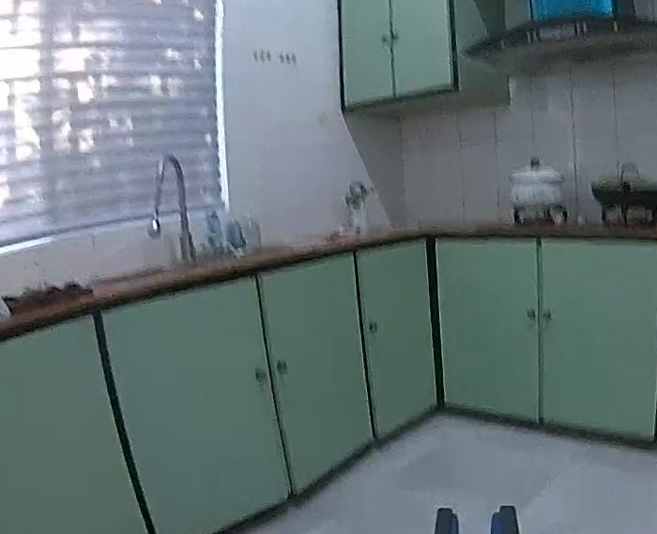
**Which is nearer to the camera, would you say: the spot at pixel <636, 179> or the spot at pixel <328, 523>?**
the spot at pixel <328, 523>

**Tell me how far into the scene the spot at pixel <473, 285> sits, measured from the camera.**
2.16m

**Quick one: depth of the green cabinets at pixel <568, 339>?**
1.89m

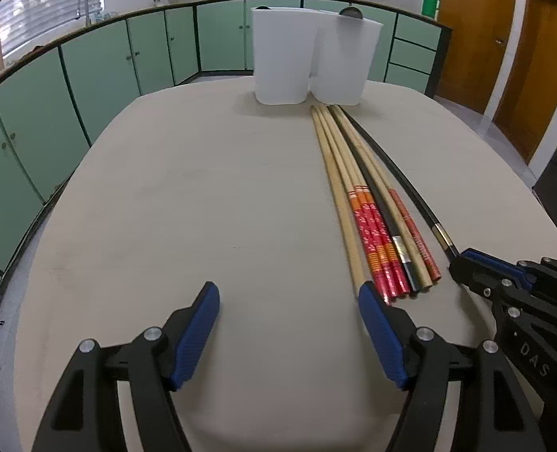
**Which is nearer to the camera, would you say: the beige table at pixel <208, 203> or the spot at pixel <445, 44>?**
the beige table at pixel <208, 203>

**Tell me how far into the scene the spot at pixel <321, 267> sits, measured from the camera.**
0.14m

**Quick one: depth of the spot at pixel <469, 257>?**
0.12m

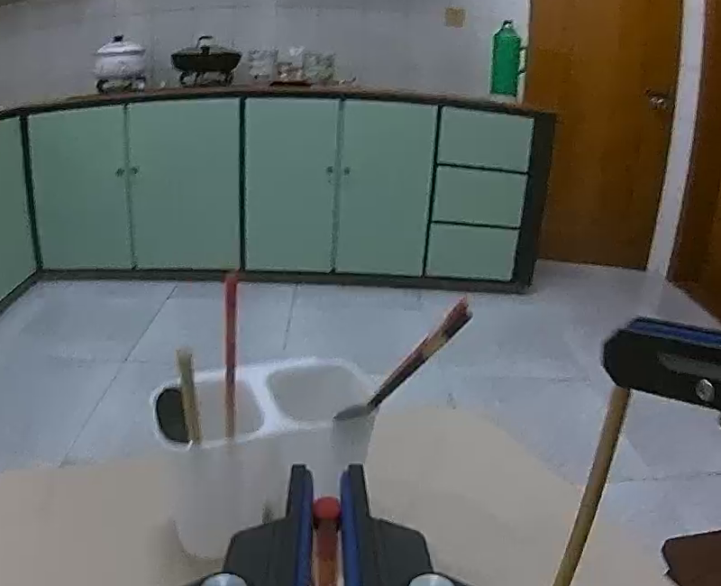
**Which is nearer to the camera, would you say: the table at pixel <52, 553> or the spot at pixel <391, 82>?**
the table at pixel <52, 553>

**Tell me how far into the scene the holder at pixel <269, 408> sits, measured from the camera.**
0.34m

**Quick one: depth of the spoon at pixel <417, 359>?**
0.33m

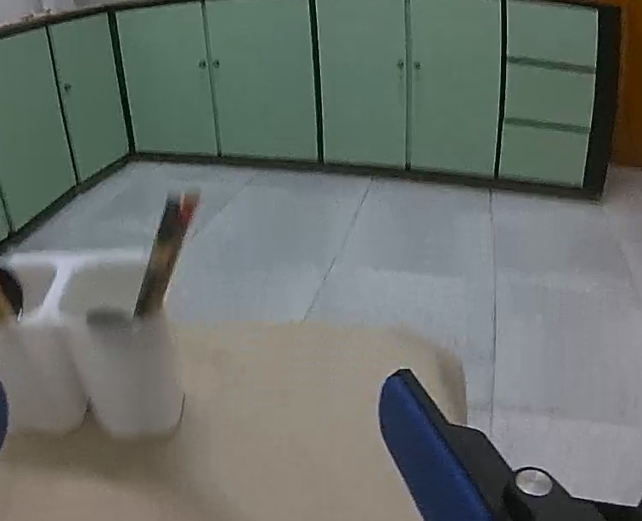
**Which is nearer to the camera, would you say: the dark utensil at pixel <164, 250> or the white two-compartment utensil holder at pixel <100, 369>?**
the dark utensil

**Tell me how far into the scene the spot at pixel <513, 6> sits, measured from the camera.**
1.62m

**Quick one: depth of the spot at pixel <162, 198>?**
1.97m

